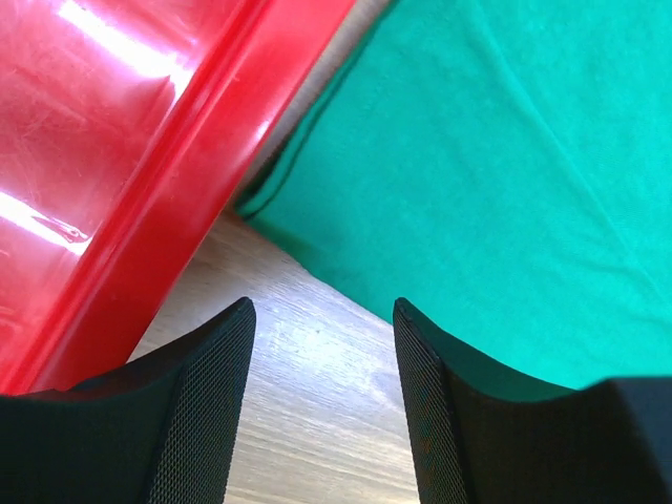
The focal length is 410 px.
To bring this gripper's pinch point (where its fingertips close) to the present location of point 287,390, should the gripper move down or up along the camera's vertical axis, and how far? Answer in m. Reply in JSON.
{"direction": "down", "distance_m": 0.043}

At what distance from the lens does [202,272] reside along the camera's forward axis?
0.535ft

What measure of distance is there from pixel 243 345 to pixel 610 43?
21.9 centimetres

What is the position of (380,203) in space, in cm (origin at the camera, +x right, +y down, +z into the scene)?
(1.8, -2.3, 18.0)

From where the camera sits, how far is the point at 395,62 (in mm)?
164

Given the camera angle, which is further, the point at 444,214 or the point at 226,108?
the point at 444,214

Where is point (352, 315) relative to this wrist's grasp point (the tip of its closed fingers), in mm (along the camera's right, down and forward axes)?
(13, 8, 42)

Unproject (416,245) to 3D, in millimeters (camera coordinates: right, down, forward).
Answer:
(36, -6, 192)

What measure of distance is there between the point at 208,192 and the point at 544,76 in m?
0.16

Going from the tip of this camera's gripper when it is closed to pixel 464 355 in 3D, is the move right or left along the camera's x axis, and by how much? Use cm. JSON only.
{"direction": "right", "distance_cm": 3.5}

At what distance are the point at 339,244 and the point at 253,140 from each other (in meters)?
0.06

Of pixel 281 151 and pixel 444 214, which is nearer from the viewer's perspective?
pixel 281 151

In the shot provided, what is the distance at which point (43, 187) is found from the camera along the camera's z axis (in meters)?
0.14

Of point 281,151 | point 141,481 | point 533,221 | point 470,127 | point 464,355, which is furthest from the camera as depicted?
point 533,221

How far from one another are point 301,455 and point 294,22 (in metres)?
0.19

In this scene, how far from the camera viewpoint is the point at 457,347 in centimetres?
9.8

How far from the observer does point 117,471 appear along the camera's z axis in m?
0.06

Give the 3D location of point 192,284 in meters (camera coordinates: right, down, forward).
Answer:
(-0.058, 0.011, 0.163)

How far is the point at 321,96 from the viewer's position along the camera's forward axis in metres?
0.16

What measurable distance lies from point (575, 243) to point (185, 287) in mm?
203

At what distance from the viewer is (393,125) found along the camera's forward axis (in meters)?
0.17

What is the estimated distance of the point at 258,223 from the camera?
0.537 feet

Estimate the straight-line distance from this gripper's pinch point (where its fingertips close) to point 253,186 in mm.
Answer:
55

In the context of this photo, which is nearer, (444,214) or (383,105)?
(383,105)

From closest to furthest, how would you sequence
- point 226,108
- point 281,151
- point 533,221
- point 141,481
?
1. point 141,481
2. point 226,108
3. point 281,151
4. point 533,221

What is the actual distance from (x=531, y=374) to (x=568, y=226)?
90 millimetres

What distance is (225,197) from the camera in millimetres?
140
